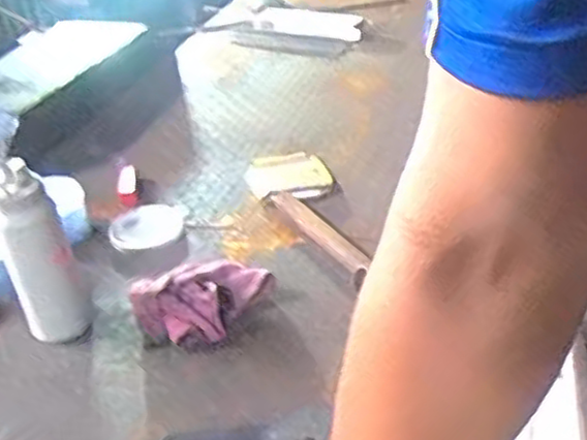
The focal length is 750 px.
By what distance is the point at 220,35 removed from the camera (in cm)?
217.5

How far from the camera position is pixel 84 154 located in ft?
5.241

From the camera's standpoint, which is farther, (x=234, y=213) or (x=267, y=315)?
(x=234, y=213)

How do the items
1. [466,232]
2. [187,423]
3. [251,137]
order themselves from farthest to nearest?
1. [251,137]
2. [187,423]
3. [466,232]

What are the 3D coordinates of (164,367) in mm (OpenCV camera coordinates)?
(-168, 194, 1009)

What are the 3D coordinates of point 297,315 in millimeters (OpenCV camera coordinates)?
(6, 135, 1065)

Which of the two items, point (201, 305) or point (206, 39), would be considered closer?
point (201, 305)

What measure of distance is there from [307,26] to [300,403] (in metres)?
1.516

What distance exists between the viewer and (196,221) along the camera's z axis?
1.331 metres

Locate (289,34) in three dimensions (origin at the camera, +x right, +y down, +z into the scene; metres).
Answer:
(-0.009, -0.543, 2.195)

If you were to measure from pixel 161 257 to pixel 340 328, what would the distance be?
33.4 centimetres

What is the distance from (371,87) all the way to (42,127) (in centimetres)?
71.2

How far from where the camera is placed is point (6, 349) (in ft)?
3.524

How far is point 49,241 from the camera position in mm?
1011

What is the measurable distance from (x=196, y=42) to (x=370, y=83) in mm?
600

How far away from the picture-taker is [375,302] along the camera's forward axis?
324 mm

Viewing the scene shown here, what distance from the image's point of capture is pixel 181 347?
3.358ft

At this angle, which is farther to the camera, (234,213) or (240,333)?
(234,213)

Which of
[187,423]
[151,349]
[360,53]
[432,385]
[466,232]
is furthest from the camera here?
[360,53]

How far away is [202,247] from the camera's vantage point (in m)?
1.249

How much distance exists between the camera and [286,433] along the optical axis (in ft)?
2.921

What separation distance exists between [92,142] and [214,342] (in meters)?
0.760

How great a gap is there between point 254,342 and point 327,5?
158.3cm
